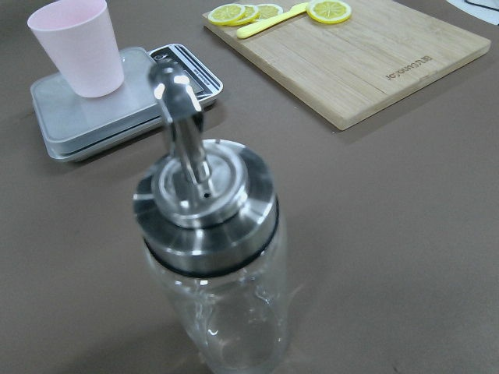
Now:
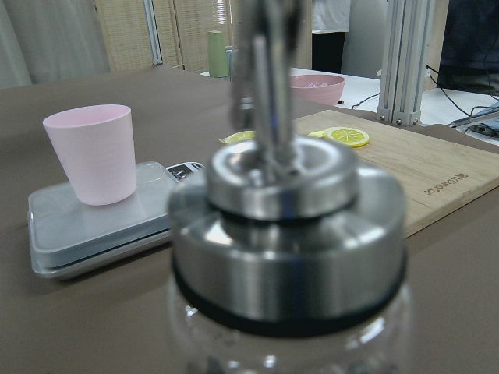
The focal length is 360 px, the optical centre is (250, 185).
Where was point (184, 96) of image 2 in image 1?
out of view
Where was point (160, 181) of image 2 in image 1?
[145, 69]
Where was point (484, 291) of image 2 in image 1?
[408, 168]
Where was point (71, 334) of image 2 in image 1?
[90, 204]
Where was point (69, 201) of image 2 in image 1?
[67, 92]
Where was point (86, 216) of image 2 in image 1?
[85, 108]
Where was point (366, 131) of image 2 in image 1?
[349, 2]
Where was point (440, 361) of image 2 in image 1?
[356, 220]
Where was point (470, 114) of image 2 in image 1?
out of view
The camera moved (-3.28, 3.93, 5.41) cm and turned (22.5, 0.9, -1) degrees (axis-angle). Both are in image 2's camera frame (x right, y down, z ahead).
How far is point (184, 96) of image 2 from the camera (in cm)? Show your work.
Match in image 1: out of view, so can't triangulate
Estimated depth: about 95.5 cm
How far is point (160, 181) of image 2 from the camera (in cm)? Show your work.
Match in image 1: (145, 69)
Lens distortion: small
With the camera's turn undone = (145, 69) rotated by (-22.5, -0.9, 1) degrees = (145, 212)
Shift in y = 212 - 181 = 31 px
Pixels from centre = 212 - 185 = 27 px
Depth = (focal length * move down - pixels from centre * move ahead) / shift = (360 * 3.93 - 27 * 5.41) / 31 = (1414.8 - 146.07) / 31 = 1268.73 / 31 = 40.9 cm
